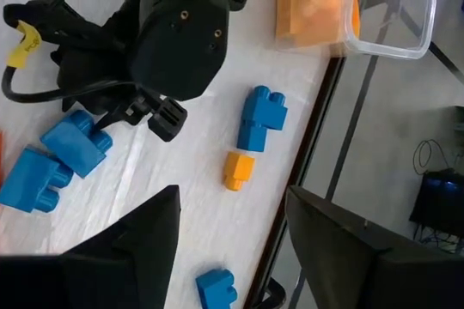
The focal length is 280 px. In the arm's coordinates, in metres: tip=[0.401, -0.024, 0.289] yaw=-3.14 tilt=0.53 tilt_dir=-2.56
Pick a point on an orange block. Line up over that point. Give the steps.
Orange block: at (238, 166)
Going straight down, the gripper lands at: (115, 152)
Offset right in the image ≈ 0.176 m
Offset up in the image ≈ -0.025 m
Image right, in the arm's axes = (cos(yaw), sin(yaw)) = (cos(-3.14), sin(-3.14)) = (-1.000, -0.002)
Image up, in the arm's axes = (-sin(yaw), cos(yaw)) = (0.002, -1.000)
Move = offset right × image right + offset up × image up = 0.176 × (-1.000, -0.002) + (-0.025) × (0.002, -1.000) = (-0.176, 0.025) m
Target = tip + move = (0.401, -0.024) + (-0.176, 0.025) = (0.225, 0.001) m
Distance to move = √((-0.176)² + 0.025²) = 0.178 m
Lined up before the move (within 0.02 m)? 0.178 ≥ 0.02, so no
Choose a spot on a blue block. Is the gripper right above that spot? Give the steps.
Blue block: at (38, 172)
Going straight down, the gripper lands at: (115, 152)
Offset right in the image ≈ -0.088 m
Offset up in the image ≈ -0.018 m
Image right, in the arm's axes = (cos(yaw), sin(yaw)) = (cos(-3.14), sin(-3.14)) = (-1.000, -0.002)
Image up, in the arm's axes = (-sin(yaw), cos(yaw)) = (0.002, -1.000)
Move = offset right × image right + offset up × image up = -0.088 × (-1.000, -0.002) + (-0.018) × (0.002, -1.000) = (0.088, 0.018) m
Target = tip + move = (0.401, -0.024) + (0.088, 0.018) = (0.489, -0.006) m
Distance to move = √(0.088² + 0.018²) = 0.090 m
Lined up (within 0.02 m)? 0.090 ≥ 0.02, so no
